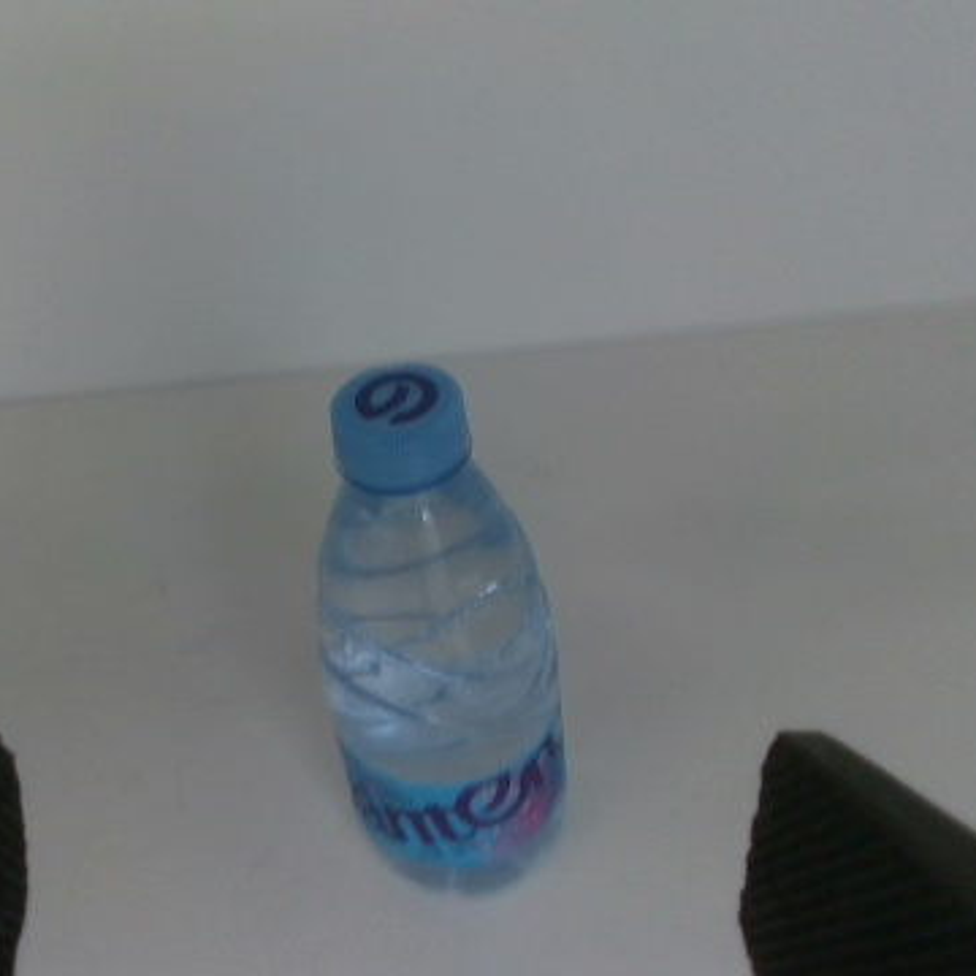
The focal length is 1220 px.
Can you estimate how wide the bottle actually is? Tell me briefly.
A gripper closing on the bottle needs an opening of about 6.0 cm.

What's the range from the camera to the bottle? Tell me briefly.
The distance from the camera to the bottle is 29.2 cm.

